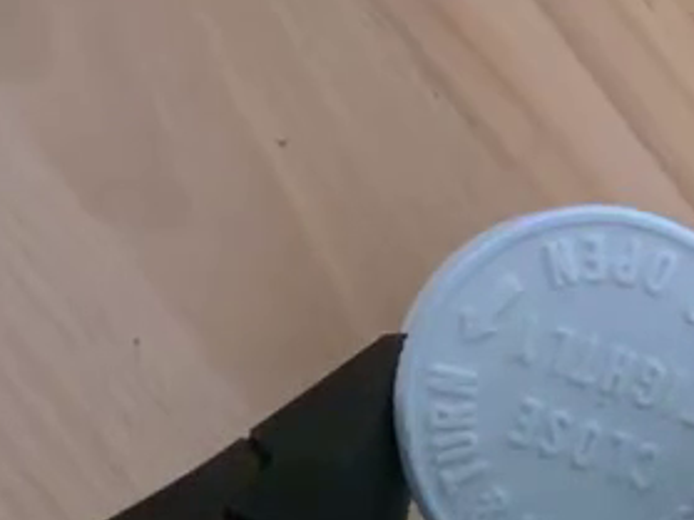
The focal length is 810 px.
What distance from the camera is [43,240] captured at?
19.3 cm

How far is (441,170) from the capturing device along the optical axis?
33.7 centimetres

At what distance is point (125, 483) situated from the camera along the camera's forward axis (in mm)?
189

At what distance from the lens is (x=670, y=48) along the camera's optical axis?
329mm

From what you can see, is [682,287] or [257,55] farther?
[257,55]

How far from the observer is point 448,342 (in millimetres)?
81

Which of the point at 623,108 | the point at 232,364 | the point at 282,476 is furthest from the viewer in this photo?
the point at 623,108

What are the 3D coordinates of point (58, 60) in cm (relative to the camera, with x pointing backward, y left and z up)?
(-19.8, 6.4, 4.6)

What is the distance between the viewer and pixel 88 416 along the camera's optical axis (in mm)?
190

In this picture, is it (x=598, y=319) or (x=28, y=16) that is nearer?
(x=598, y=319)

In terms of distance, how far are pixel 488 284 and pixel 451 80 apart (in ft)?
0.89

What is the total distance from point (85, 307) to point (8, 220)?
2.6 cm

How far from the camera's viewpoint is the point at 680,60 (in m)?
0.33

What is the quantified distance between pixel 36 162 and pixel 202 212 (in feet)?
0.12

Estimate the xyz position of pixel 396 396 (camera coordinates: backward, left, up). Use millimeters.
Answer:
(-88, -6, -15)

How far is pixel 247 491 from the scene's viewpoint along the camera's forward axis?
2.64 inches

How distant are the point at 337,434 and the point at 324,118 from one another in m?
0.28
